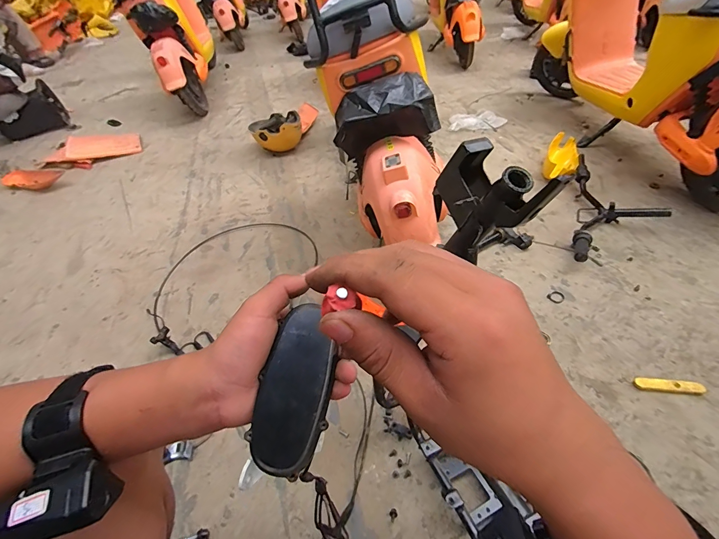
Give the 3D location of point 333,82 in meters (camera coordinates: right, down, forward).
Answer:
(-0.065, -0.459, 0.851)

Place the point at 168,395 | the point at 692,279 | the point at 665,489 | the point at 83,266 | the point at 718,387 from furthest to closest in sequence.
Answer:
the point at 83,266
the point at 692,279
the point at 718,387
the point at 665,489
the point at 168,395

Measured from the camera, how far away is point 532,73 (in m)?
2.29

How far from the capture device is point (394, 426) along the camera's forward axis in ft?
2.54

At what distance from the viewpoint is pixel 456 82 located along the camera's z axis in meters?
2.40

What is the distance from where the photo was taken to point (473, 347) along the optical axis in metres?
0.13

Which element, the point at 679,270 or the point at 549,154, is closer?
the point at 679,270

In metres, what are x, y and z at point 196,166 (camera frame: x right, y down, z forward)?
(-0.793, -0.502, 1.689)

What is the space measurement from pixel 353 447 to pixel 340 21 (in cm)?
92.4

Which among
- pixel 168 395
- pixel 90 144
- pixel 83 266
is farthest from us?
pixel 90 144

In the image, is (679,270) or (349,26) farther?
(679,270)

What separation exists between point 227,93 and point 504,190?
250.3cm

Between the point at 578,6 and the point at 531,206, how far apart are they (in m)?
1.78

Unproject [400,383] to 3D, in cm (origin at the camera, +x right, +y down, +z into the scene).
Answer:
(1.8, 4.9, 14.9)

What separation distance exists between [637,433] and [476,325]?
0.90 m

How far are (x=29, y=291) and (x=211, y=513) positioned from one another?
967 mm

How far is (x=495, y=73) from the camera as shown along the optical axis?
7.894 feet

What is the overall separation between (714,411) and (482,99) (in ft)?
6.31

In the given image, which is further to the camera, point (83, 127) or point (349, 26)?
point (83, 127)

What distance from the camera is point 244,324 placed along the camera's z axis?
26.6 cm

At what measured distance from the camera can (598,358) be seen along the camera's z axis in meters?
0.88

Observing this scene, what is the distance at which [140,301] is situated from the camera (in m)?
1.06

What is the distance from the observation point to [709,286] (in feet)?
3.33
